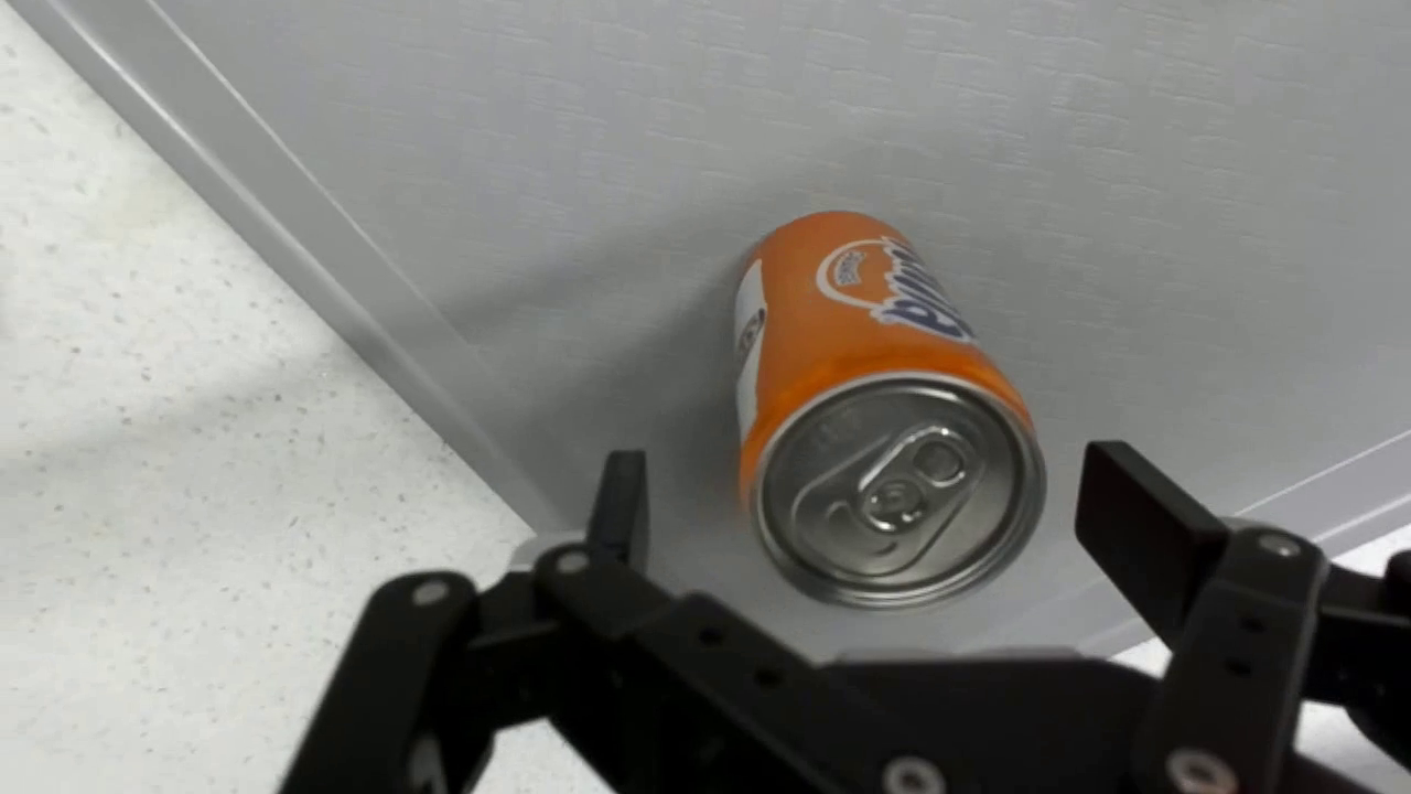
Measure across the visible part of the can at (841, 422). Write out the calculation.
Actual span ≈ 4.8 cm
Edge pixels: (740, 468), (986, 358)
Span in the image = √((986 - 740)² + (468 - 358)²) = 269 px
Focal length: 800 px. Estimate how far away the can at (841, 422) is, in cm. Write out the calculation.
Distance from the camera = focal length × actual span / span in the image = 800 × 4.8 / 269 = 14.3 cm
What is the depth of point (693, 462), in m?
0.266
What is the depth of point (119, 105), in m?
0.203
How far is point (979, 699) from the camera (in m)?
0.088
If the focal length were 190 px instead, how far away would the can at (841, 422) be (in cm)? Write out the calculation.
Distance from the camera = focal length × actual span / span in the image = 190 × 4.8 / 269 = 3.4 cm
